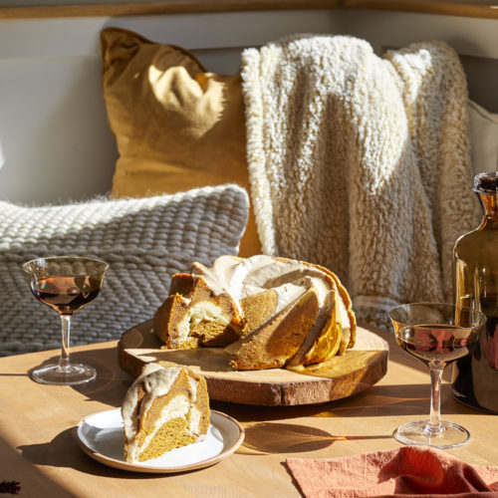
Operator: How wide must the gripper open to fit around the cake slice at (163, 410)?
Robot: 0.09 meters
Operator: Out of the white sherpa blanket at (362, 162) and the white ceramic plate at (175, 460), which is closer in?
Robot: the white ceramic plate
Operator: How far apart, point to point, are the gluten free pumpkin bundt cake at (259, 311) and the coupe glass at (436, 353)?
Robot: 0.27 meters
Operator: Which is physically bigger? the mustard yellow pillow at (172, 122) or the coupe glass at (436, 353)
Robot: the mustard yellow pillow
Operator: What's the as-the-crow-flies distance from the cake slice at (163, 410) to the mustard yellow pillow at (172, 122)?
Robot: 1.02 meters
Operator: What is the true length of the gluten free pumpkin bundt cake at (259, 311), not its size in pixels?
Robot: 0.24 meters
